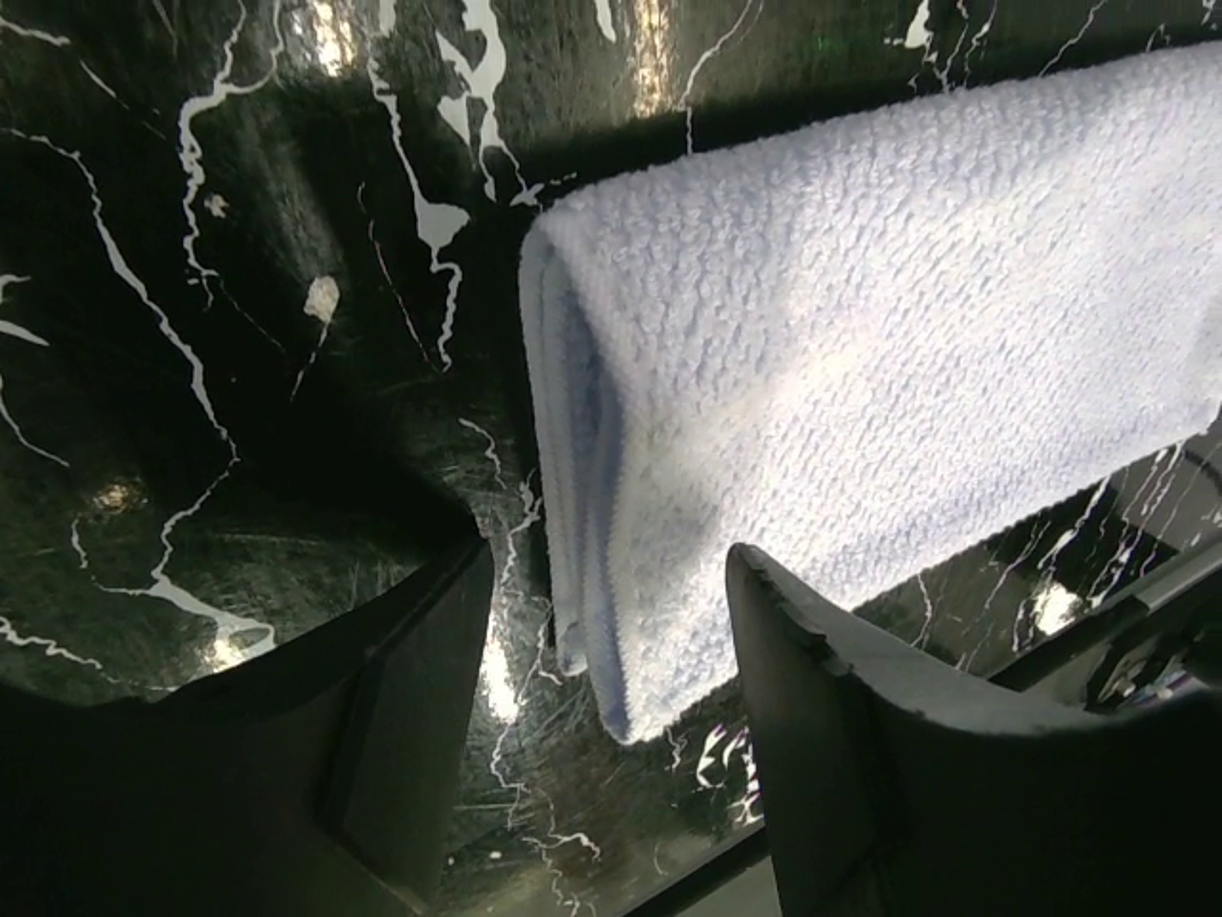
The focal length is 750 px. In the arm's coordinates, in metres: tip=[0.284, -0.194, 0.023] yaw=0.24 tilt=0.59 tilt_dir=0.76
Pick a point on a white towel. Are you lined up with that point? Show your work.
White towel: at (846, 344)
Spot straight below the gripper: (604, 562)
Gap right in the image ≈ 0.046 m
Gap up in the image ≈ 0.041 m
Image right, in the arm's axes = (cos(yaw), sin(yaw)) = (cos(0.24), sin(0.24)) = (0.971, 0.238)
Image up, in the arm's axes = (-sin(yaw), cos(yaw)) = (-0.238, 0.971)
Move = gap right · image right + gap up · image up = 0.046 · (0.971, 0.238) + 0.041 · (-0.238, 0.971) = (0.035, 0.051) m
New position = tip + move = (0.284, -0.194) + (0.035, 0.051) = (0.319, -0.143) m
Length of the move = √(0.035² + 0.051²) = 0.062 m
Lined up (within 0.02 m)? 0.062 ≥ 0.02, so no
